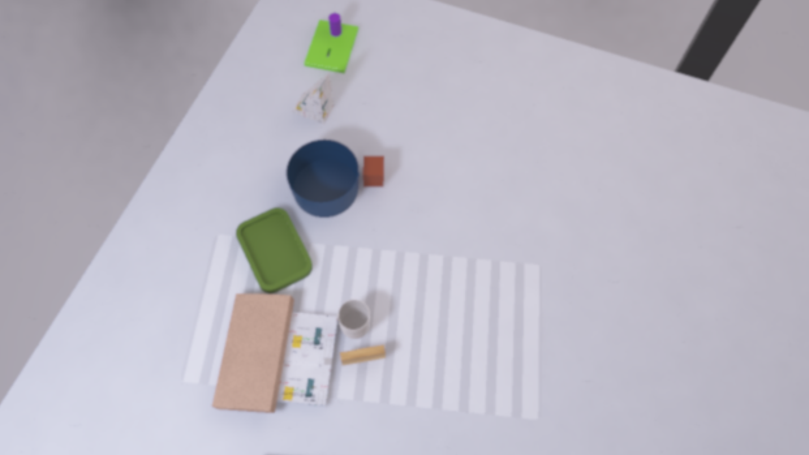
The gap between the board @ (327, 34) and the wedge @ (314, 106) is 65 millimeters.
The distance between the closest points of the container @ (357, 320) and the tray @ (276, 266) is 91 millimeters.
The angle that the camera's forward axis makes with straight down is 24 degrees.
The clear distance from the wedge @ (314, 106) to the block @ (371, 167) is 121 millimeters.
